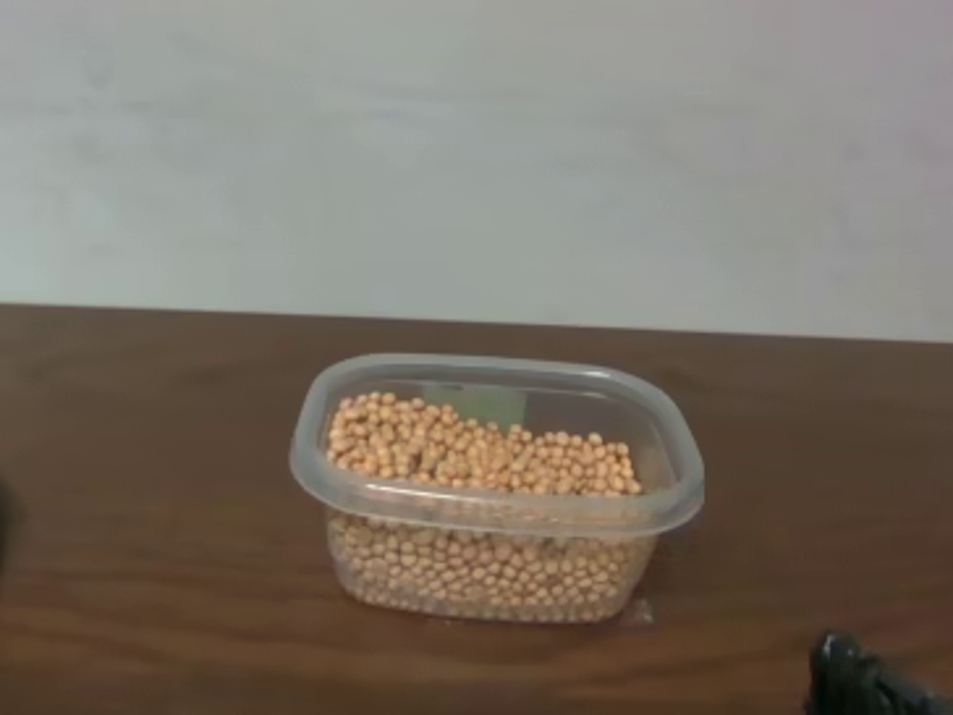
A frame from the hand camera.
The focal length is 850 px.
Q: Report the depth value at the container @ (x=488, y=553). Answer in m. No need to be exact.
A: 0.33
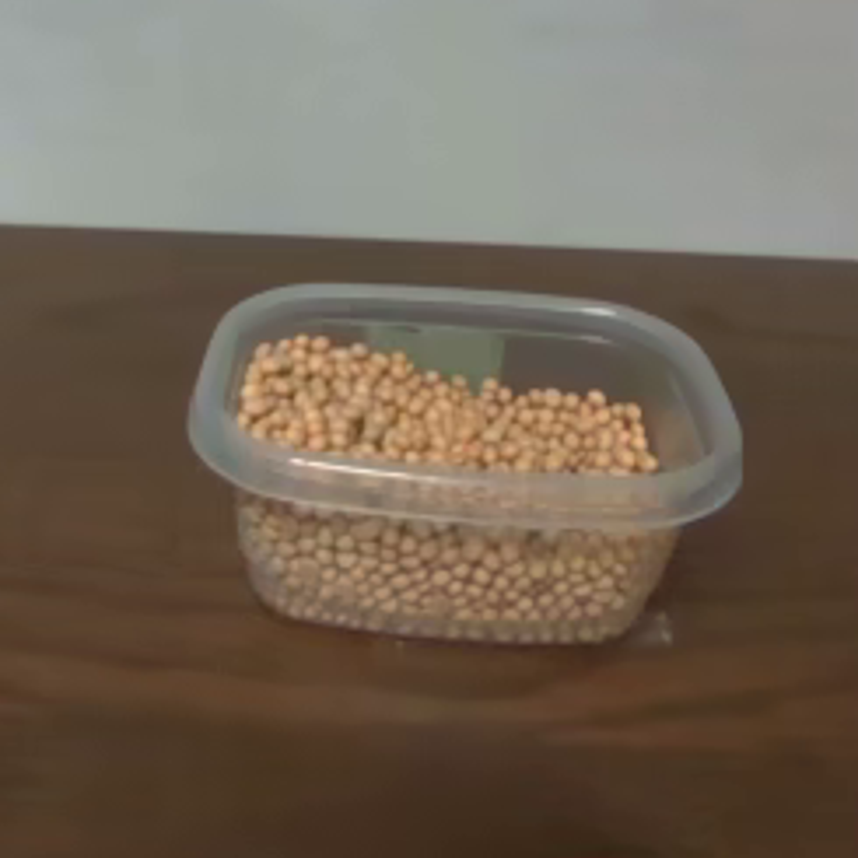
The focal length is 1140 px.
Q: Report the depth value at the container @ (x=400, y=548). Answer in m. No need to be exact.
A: 0.33
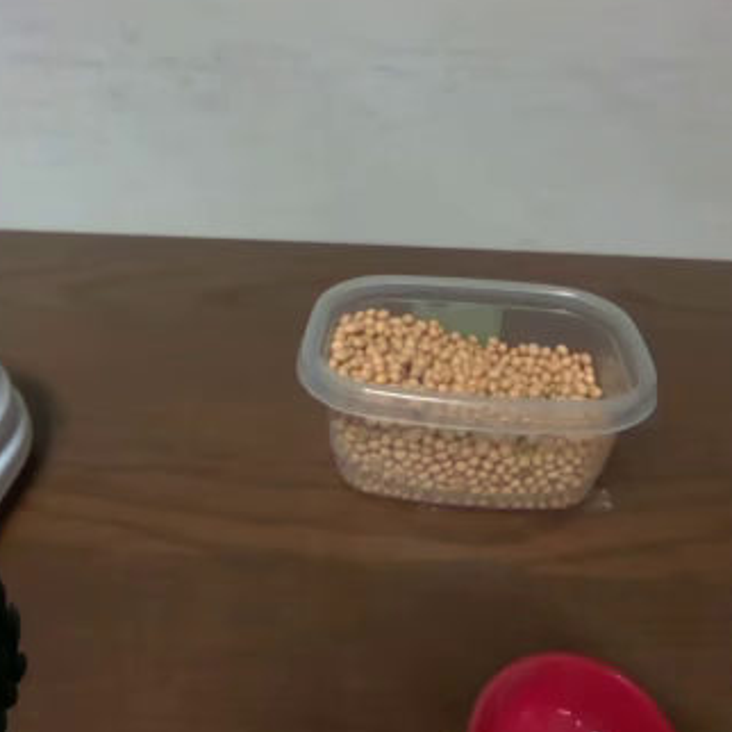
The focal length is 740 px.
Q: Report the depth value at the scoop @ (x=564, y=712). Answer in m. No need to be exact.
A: 0.24
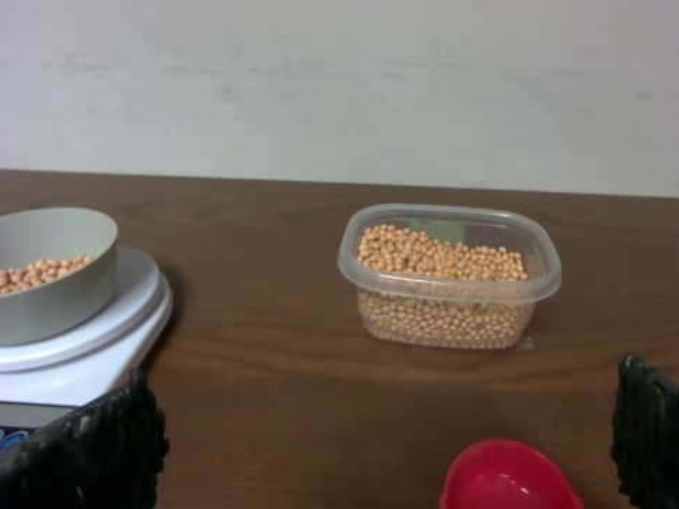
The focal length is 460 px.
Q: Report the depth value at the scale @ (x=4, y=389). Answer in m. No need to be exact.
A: 0.29
